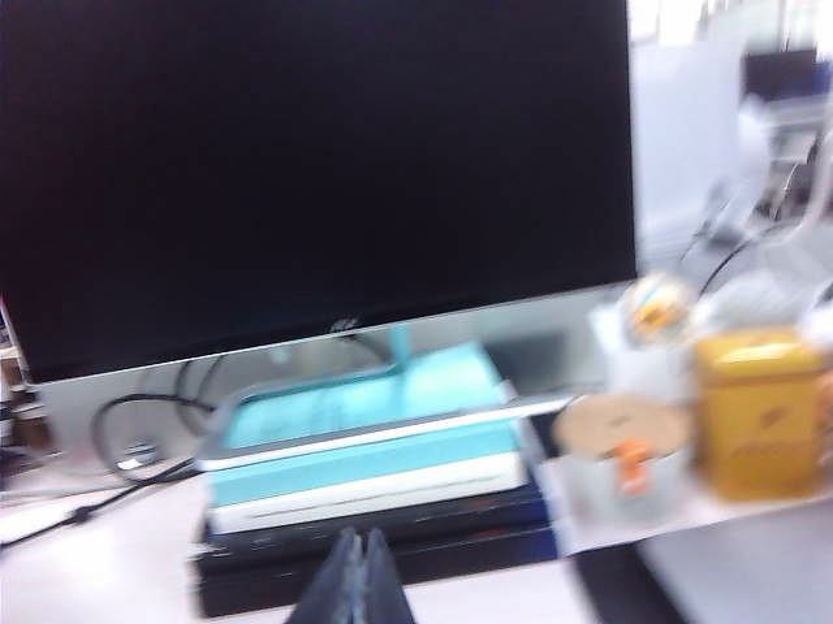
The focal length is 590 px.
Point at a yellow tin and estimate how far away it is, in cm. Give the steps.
Pixel: (759, 414)
Edges: (754, 327), (763, 500)
Size in pixels = √((763 − 754)² + (500 − 327)²) = 173 px
Physical size ≈ 14.2 cm
Distance = focal length × physical size ÷ size in pixels = 590 × 14.2 ÷ 173 = 48.4 cm
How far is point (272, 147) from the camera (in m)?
0.46
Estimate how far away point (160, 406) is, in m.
0.69
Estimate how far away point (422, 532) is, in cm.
46.4
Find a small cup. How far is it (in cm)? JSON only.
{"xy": [624, 449], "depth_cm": 44.8}
